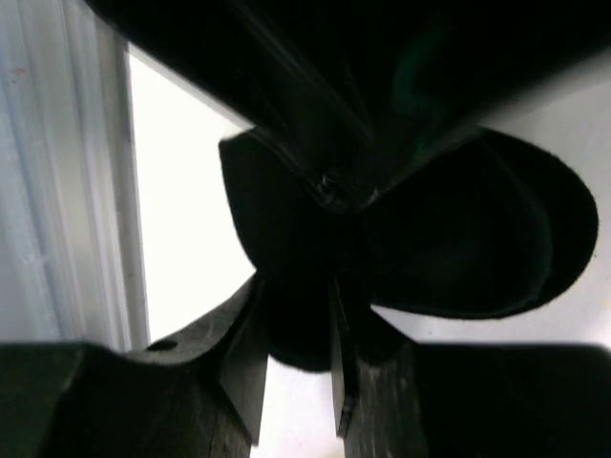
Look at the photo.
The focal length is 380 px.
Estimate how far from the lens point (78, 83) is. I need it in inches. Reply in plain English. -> From the viewpoint of this photo, point (78, 83) is 7.0 in away.
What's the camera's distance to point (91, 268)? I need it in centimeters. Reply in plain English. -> From the lens, point (91, 268) is about 23.2 cm away.
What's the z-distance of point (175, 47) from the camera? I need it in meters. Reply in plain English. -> From the viewpoint of this photo, point (175, 47) is 0.062 m away.
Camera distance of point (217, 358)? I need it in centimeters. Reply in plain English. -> Seen from the camera, point (217, 358) lies at a depth of 6.5 cm.
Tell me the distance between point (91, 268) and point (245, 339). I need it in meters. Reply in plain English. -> The Euclidean distance from point (91, 268) to point (245, 339) measures 0.191 m.
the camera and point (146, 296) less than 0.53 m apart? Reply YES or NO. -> YES
